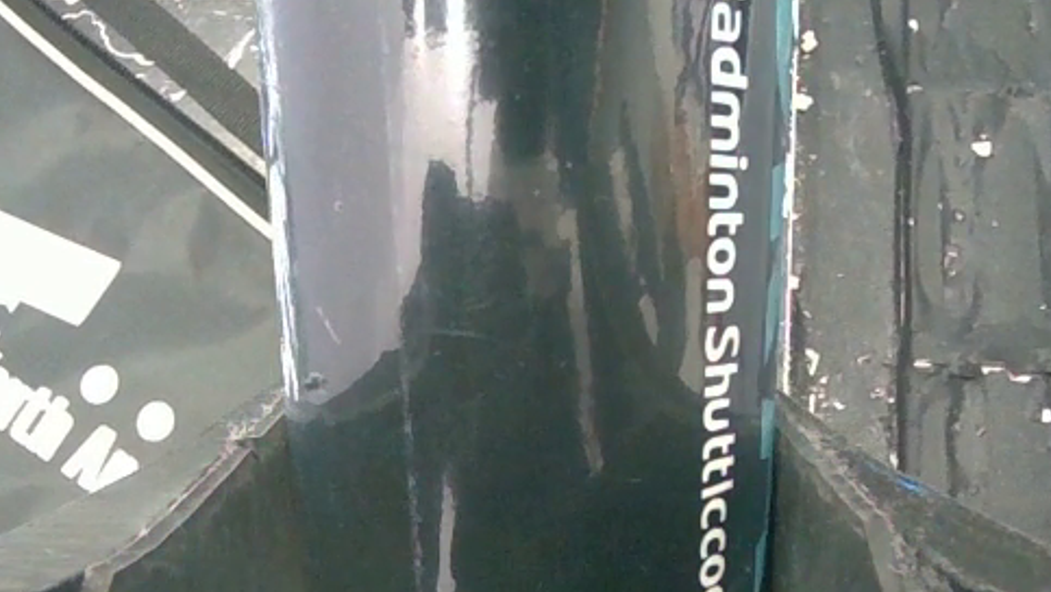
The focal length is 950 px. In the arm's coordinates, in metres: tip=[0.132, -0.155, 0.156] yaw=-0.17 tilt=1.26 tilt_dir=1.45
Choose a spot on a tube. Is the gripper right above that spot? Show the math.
Tube: at (514, 199)
Spot straight below the gripper: (534, 406)
Error right in the image ≈ 0.008 m, after correcting for the viewing angle (in raw pixels, the point is left of the landing spot)
Error up in the image ≈ 0.004 m
Image right, in the arm's axes = (cos(yaw), sin(yaw)) = (cos(-0.17), sin(-0.17)) = (0.986, -0.169)
Image up, in the arm's axes = (-sin(yaw), cos(yaw)) = (0.169, 0.986)
Move = error right * image right + error up * image up = 0.008 * (0.986, -0.169) + 0.004 * (0.169, 0.986) = (0.009, 0.003) m
Target = tip + move = (0.132, -0.155) + (0.009, 0.003) = (0.141, -0.152) m
Distance to move = sqrt(0.009^2 + 0.003^2) = 0.009 m
Lined up (within 0.02 m)? 0.009 < 0.02, so yes
